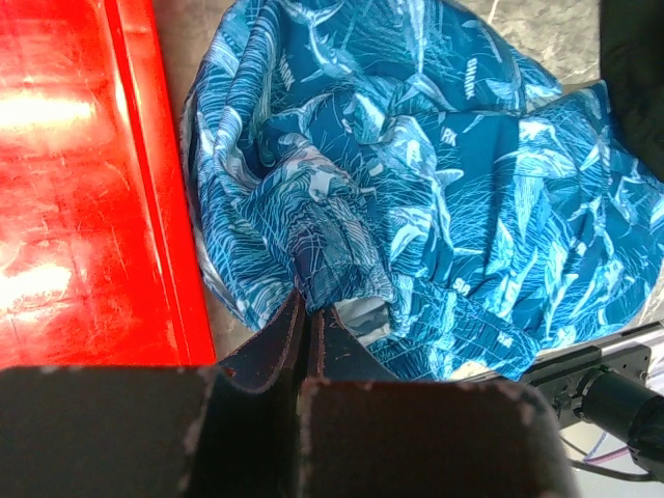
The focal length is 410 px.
Given the point at <471, 168> and the point at <117, 43>, the farther one from the lens is the point at <471, 168>.
The camera is separated from the point at <570, 183> by 30.8 centimeters.
The camera's distance to the point at <439, 332> comes out to 27.4 centimeters.
Along the camera's viewing axis, the point at <276, 170> is 17.9 centimeters out.
The segment joining the point at <571, 53> and the point at <471, 168> has a length of 18.5 centimeters.
